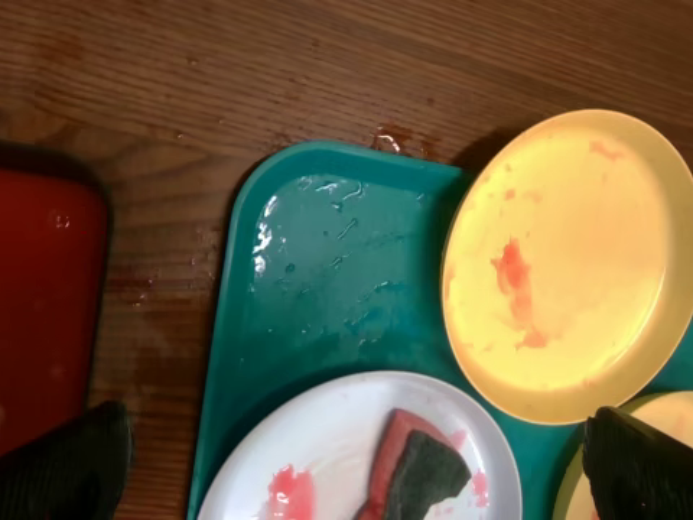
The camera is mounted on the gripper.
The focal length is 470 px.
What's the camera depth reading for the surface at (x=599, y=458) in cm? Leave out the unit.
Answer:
8.9
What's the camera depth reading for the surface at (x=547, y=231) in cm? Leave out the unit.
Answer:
28.2
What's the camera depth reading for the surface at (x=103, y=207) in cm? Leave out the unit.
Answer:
22.4
